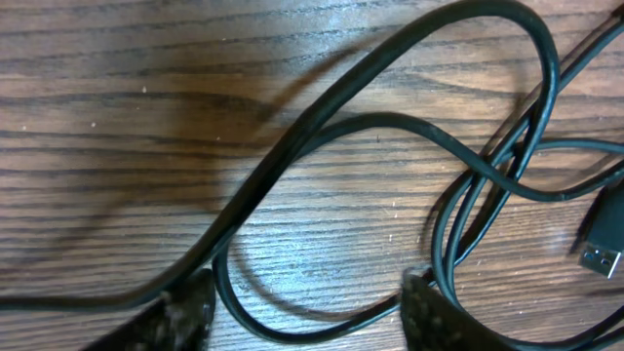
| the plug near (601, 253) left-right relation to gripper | right |
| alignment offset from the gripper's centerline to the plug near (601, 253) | right: 0.131 metres and down: 0.021 metres |
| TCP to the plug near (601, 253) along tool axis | 0.041 metres |
